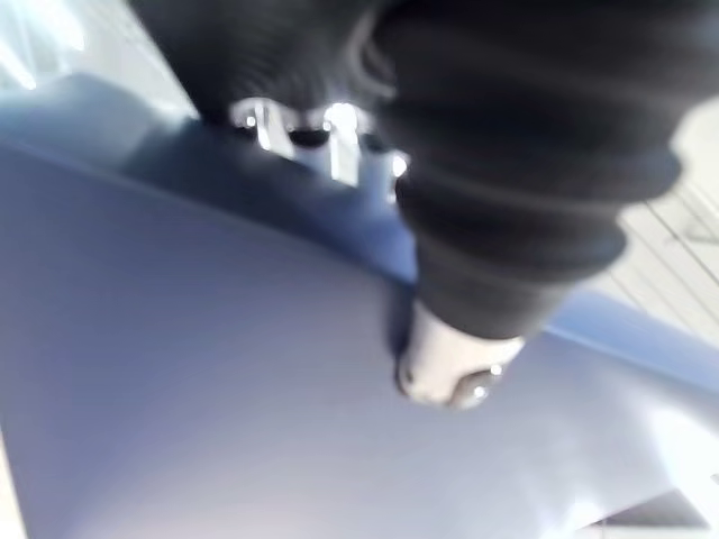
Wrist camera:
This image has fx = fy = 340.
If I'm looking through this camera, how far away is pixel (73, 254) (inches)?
roughly 2.9 in
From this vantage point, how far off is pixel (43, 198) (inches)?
roughly 2.6 in
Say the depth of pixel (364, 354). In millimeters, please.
roughly 100 mm
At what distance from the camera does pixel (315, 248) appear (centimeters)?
roughly 7.9 cm
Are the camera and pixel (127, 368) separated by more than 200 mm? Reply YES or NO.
NO
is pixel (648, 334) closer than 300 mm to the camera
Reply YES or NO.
YES
